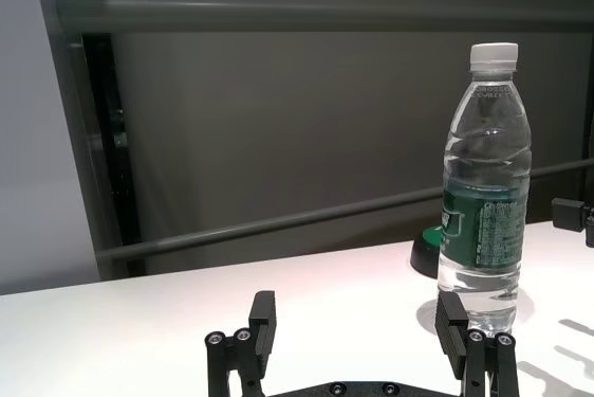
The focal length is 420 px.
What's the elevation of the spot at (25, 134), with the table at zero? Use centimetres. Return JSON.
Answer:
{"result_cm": 16.9}
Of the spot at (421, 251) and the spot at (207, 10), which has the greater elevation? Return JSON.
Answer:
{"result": "spot at (207, 10)"}
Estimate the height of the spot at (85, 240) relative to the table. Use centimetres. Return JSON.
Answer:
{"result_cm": 4.3}
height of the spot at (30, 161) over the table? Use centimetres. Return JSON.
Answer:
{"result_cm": 14.1}
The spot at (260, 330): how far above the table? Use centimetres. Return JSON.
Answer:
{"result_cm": 12.0}
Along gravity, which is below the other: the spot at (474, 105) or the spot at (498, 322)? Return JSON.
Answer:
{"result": "spot at (498, 322)"}
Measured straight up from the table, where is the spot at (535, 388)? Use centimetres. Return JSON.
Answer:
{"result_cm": 0.0}
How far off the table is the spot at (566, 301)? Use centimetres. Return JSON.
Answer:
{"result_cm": 0.0}
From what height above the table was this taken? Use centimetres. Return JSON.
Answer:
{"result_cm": 20.6}
